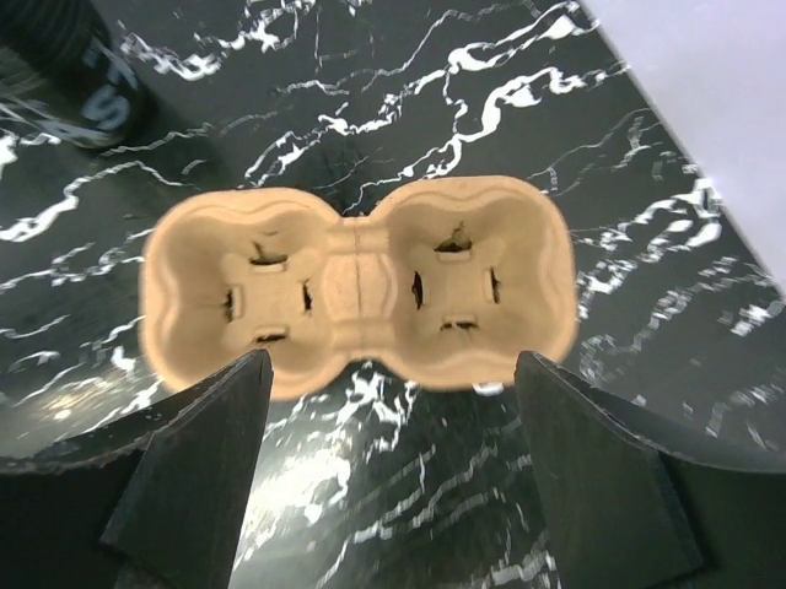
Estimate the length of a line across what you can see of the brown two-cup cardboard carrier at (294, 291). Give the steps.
Real size ≈ 21.5 cm
Opposite edges: (141, 300), (573, 277)
Size in pixels = sqrt((573 - 141)^2 + (300 - 277)^2) = 433 px
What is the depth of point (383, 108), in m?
0.330
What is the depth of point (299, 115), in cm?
32.6
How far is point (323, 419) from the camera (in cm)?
30.3
